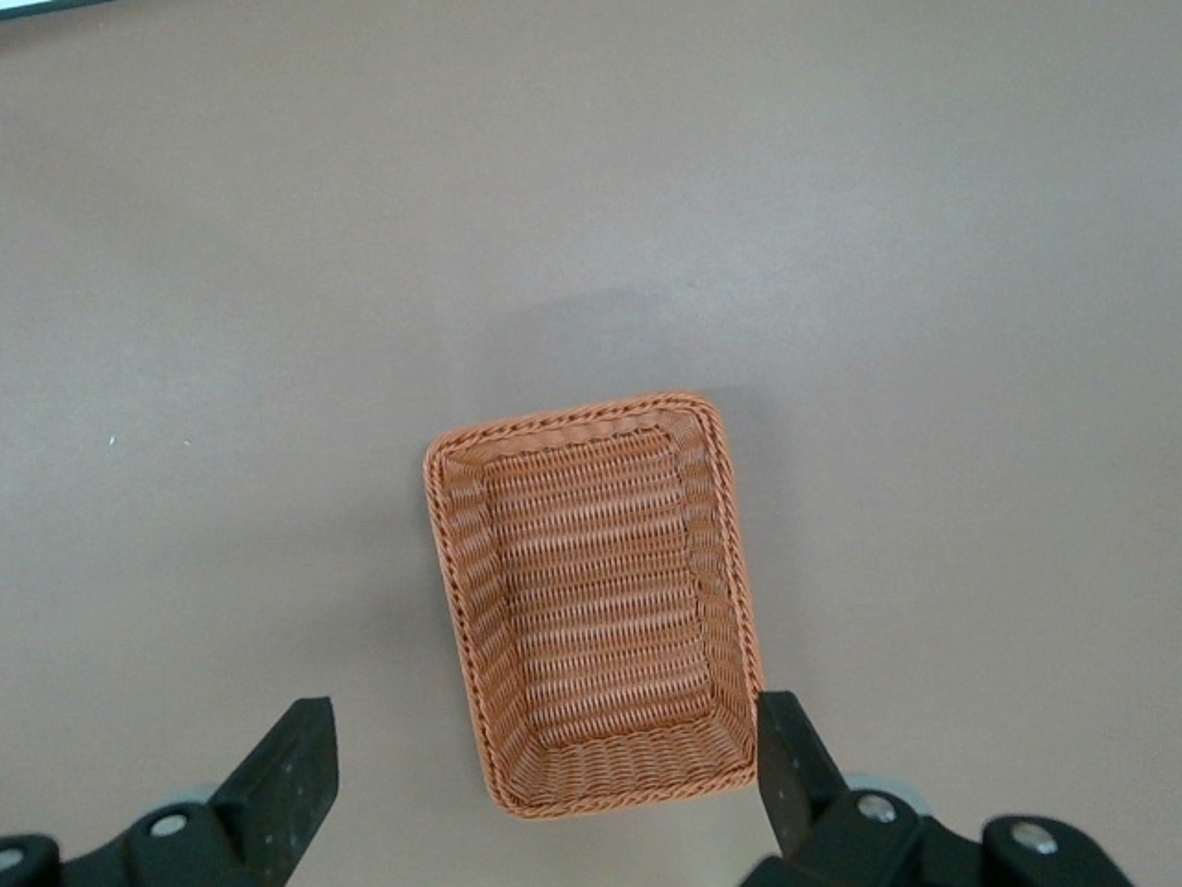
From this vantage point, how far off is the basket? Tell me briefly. It's 0.631 meters away.
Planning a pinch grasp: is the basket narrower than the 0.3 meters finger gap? yes
